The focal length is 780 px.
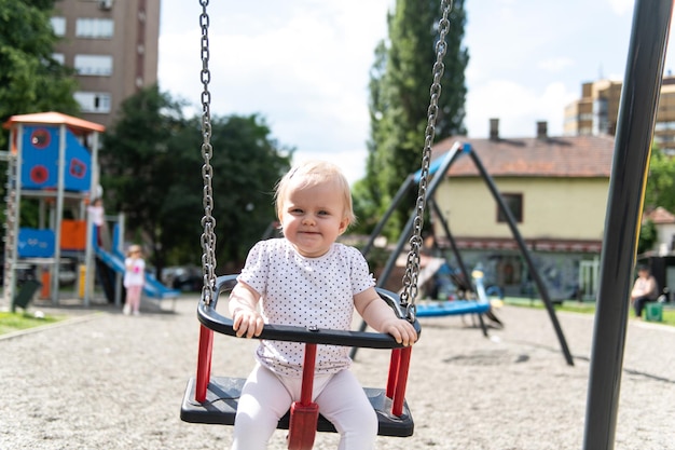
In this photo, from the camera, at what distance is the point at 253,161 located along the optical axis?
3089cm

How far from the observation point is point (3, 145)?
23.5 meters

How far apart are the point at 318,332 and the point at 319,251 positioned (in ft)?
1.61

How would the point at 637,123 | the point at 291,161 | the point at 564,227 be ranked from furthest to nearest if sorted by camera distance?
the point at 291,161, the point at 564,227, the point at 637,123

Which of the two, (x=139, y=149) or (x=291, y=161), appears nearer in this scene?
(x=139, y=149)

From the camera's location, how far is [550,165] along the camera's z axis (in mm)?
29875

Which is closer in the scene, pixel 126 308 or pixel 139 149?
pixel 126 308

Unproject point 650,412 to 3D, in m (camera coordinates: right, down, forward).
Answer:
(2.09, 1.25, 5.18)

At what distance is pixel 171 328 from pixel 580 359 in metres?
5.54

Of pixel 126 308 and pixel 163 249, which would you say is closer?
pixel 126 308

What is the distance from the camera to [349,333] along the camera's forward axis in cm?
214

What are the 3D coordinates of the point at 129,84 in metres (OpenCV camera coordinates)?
(-10.14, -6.85, 38.00)

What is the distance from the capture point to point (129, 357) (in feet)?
23.7

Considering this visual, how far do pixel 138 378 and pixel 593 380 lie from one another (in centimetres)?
396

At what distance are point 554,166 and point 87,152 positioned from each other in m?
19.8

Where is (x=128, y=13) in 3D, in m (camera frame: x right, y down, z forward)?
(-10.14, -10.27, 37.81)

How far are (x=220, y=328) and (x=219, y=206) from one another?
27104 millimetres

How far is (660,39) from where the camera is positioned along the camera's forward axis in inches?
118

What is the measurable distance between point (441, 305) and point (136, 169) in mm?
23140

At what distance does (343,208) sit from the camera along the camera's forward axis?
2500 mm

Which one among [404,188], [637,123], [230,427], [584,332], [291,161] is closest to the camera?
[637,123]

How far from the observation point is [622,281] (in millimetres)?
3035

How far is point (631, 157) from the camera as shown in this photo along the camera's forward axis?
301cm
